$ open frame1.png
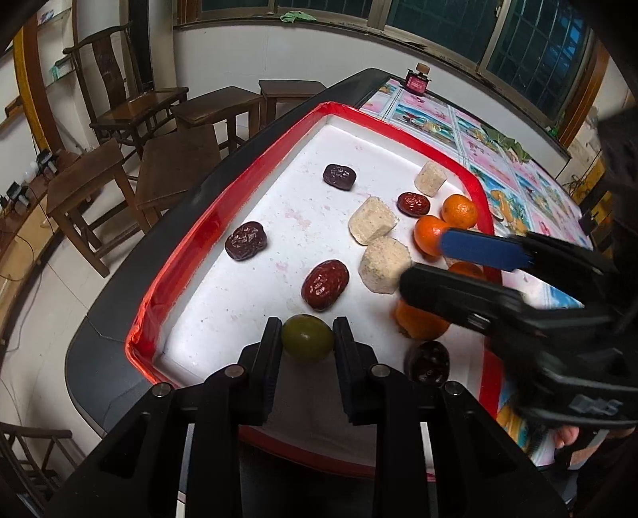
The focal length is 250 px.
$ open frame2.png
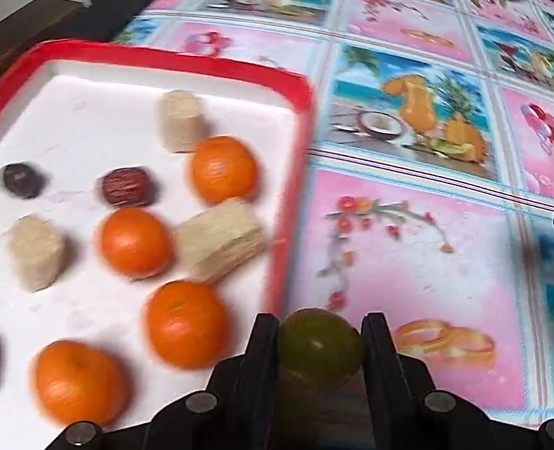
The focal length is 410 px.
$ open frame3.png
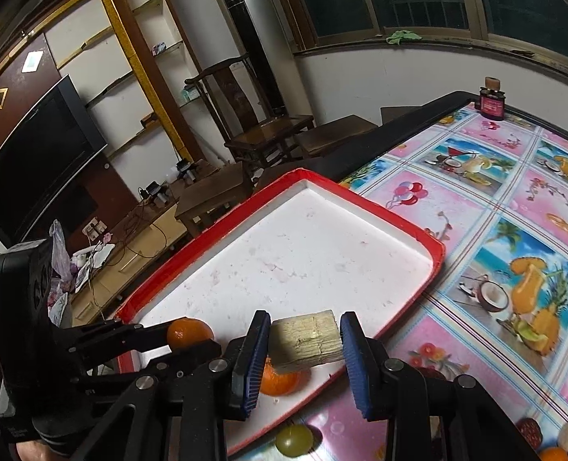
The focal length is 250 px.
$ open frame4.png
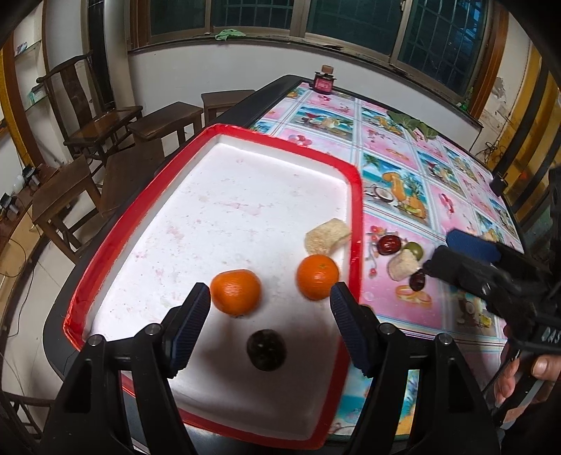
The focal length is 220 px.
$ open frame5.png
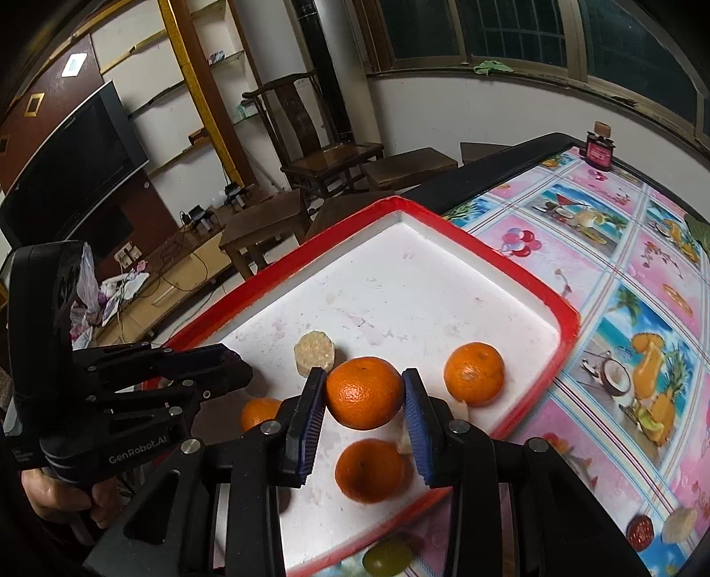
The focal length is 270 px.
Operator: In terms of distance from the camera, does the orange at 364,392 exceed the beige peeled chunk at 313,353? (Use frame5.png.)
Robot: No
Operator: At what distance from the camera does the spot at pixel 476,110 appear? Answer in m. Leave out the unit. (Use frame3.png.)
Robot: 0.387
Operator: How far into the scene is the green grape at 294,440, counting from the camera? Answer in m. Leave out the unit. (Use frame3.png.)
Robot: 0.119
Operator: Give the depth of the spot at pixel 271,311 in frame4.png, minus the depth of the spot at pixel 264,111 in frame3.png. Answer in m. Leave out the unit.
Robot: -1.525
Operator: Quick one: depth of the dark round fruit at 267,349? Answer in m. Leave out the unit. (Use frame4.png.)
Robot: 0.123
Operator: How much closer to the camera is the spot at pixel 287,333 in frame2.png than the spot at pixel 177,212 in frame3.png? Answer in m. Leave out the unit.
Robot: 1.005
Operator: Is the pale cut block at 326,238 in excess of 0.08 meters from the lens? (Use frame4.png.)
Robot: Yes
